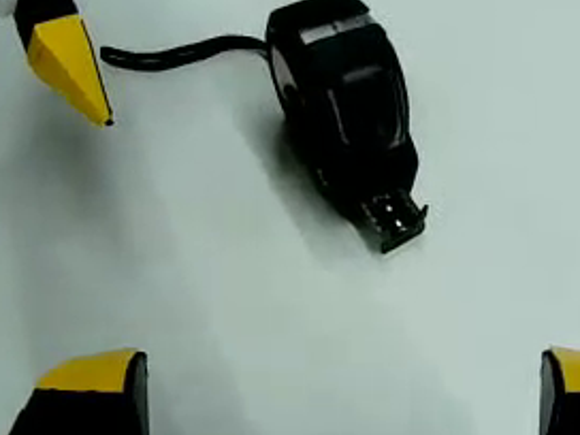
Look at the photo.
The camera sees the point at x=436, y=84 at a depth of 25.6 centimetres.
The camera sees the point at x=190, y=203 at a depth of 23.8 centimetres.
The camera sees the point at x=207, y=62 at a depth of 29.6 centimetres.
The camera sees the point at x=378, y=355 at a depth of 18.5 centimetres.
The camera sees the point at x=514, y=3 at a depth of 28.9 centimetres.
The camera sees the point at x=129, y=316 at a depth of 21.0 centimetres.
